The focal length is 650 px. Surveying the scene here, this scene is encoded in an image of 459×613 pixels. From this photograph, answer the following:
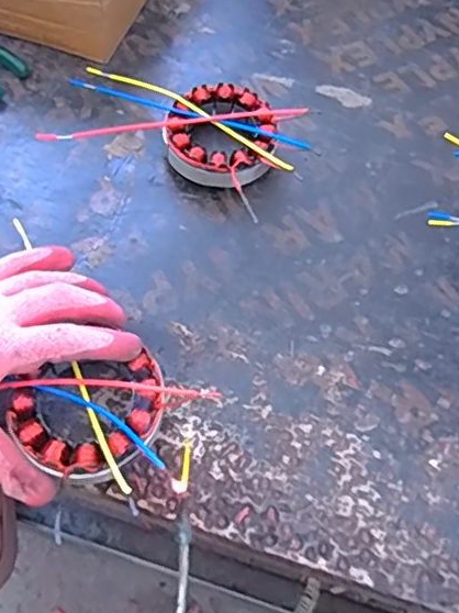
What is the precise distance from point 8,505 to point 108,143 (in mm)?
444

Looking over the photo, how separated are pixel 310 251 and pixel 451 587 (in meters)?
0.22

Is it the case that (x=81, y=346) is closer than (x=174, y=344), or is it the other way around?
(x=81, y=346)

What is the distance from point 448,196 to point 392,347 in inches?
5.61

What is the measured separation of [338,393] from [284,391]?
0.03 metres

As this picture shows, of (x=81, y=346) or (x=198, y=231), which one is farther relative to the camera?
(x=198, y=231)

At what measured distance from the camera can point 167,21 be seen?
1.862 feet

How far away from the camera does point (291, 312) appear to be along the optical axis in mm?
442

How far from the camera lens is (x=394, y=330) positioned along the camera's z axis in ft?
1.45

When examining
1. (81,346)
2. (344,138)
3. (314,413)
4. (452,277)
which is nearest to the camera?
(81,346)

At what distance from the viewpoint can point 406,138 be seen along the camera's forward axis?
0.52 m

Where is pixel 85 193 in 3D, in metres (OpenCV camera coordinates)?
(-0.108, -0.084, 0.472)

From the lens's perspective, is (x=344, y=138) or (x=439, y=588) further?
(x=344, y=138)

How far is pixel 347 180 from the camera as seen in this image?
0.50 metres

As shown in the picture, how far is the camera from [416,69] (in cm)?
55.9

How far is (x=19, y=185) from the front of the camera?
469 mm

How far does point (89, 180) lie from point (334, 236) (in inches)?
7.39

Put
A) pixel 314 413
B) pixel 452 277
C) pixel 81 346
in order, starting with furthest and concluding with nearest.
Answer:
pixel 452 277 → pixel 314 413 → pixel 81 346

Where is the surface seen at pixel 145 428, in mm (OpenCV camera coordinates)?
(-47, 66, 371)

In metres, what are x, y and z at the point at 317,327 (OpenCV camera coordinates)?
(0.058, 0.013, 0.438)

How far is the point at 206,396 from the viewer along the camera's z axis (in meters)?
0.41

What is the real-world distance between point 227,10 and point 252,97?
0.15 meters

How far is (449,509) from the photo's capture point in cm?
39.2
